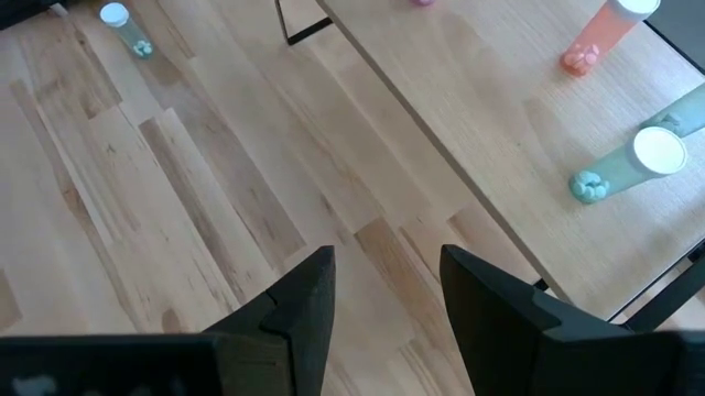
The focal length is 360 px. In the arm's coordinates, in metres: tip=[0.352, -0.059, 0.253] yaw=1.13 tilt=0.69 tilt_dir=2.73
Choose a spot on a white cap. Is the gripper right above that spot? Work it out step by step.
White cap: at (657, 144)
Spot straight below the gripper: (377, 299)
Gap right in the picture ≈ 0.139 m
Gap up in the picture ≈ 0.066 m
Picture right, in the arm's axes = (cos(yaw), sin(yaw)) = (cos(1.13), sin(1.13)) = (0.427, 0.904)
Picture up, in the arm's axes = (-sin(yaw), cos(yaw)) = (-0.904, 0.427)
Move = gap right · picture right + gap up · picture up = 0.139 · (0.427, 0.904) + 0.066 · (-0.904, 0.427) = (0.000, 0.154) m
New position = tip + move = (0.352, -0.059) + (0.000, 0.154) = (0.352, 0.095) m
Length of the move = √(0.000² + 0.154²) = 0.154 m
Lined up (within 0.02 m)? 0.154 ≥ 0.02, so no
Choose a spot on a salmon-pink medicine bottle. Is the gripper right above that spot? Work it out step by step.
Salmon-pink medicine bottle: at (622, 21)
Spot straight below the gripper: (377, 299)
Gap right in the picture ≈ 0.144 m
Gap up in the picture ≈ 0.147 m
Picture right, in the arm's axes = (cos(yaw), sin(yaw)) = (cos(1.13), sin(1.13)) = (0.427, 0.904)
Picture up, in the arm's axes = (-sin(yaw), cos(yaw)) = (-0.904, 0.427)
Move = gap right · picture right + gap up · picture up = 0.144 · (0.427, 0.904) + 0.147 · (-0.904, 0.427) = (-0.071, 0.193) m
New position = tip + move = (0.352, -0.059) + (-0.071, 0.193) = (0.281, 0.134) m
Length of the move = √((-0.071)² + 0.193²) = 0.206 m
Lined up (within 0.02 m)? 0.206 ≥ 0.02, so no
